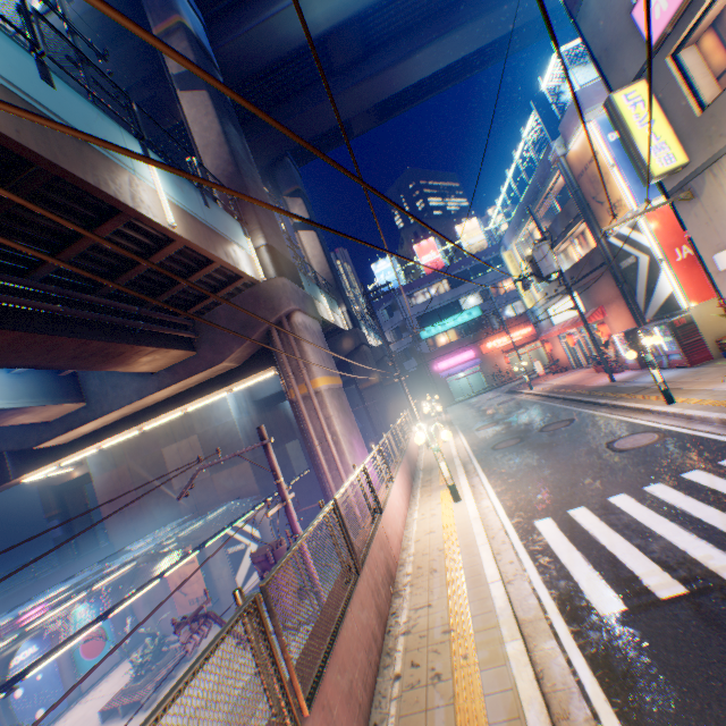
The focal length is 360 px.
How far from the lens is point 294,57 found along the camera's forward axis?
76.7ft

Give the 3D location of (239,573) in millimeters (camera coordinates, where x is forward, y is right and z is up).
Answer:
(23422, -7941, -13577)

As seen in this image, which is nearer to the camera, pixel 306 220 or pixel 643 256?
pixel 306 220

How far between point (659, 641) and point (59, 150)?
11479 millimetres

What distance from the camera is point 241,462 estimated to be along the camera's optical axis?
24688 mm

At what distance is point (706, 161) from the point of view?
859cm

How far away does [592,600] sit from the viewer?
502cm

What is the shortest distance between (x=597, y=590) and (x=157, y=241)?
1206cm

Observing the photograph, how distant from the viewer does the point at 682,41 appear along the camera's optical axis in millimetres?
8125

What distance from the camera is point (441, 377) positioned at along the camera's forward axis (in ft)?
144

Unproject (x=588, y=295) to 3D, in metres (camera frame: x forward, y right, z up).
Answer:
(22.58, 14.01, 4.20)

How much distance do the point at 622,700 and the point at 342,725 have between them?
281 cm

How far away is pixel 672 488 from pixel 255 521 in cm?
2226

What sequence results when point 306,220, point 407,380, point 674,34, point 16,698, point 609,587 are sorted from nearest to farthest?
point 306,220
point 609,587
point 674,34
point 16,698
point 407,380

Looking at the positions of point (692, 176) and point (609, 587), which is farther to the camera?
point (692, 176)

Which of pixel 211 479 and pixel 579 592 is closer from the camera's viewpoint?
pixel 579 592

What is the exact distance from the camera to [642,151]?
9.23 m

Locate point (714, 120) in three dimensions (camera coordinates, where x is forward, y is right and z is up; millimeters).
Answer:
(8047, 7783, 5369)

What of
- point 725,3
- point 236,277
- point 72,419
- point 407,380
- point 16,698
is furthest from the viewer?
point 407,380

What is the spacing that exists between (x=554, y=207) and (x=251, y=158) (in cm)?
1763

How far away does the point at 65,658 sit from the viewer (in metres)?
20.9

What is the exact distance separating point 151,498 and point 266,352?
60.0 ft

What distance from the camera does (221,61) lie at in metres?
20.4
